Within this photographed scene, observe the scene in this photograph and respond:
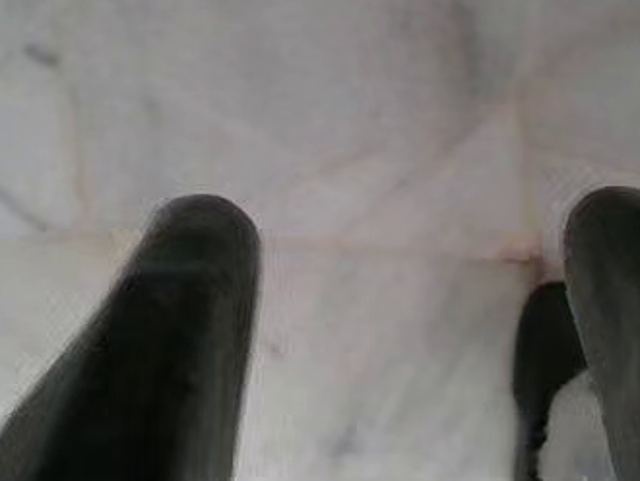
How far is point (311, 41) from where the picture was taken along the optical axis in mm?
620

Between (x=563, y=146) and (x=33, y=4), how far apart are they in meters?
0.442

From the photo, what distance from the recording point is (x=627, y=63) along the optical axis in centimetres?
59.8

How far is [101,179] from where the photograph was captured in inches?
25.18

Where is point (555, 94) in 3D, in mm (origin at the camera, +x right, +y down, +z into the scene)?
(185, -115, 603)

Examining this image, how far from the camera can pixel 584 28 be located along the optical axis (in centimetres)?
60.0

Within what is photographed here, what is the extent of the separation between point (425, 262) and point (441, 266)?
1.3 cm

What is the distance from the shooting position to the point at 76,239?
0.643 meters

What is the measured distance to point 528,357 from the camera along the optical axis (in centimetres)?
59.9

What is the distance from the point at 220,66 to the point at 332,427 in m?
0.300

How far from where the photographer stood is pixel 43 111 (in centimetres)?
64.2

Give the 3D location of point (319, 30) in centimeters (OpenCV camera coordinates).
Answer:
(-0.1, -16.8, 61.9)

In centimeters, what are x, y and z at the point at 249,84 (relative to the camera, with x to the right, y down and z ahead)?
(-5.6, -12.5, 62.6)

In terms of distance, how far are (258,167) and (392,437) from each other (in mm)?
238

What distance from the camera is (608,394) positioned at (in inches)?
3.32

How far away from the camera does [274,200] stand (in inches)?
24.70

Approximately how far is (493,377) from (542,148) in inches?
7.21

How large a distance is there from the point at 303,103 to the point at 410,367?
0.225m
